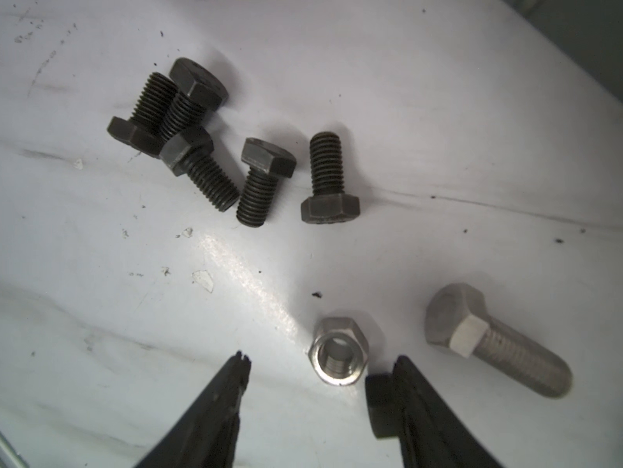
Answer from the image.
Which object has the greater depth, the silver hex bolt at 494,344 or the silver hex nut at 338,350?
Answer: the silver hex nut
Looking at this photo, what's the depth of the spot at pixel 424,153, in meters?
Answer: 0.108 meters
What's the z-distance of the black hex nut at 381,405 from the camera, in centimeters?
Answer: 10.4 centimeters
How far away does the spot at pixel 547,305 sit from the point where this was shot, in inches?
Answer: 4.1 inches
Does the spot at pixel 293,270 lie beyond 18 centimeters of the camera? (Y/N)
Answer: N
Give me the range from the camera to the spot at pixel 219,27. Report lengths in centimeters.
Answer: 12.0 centimeters
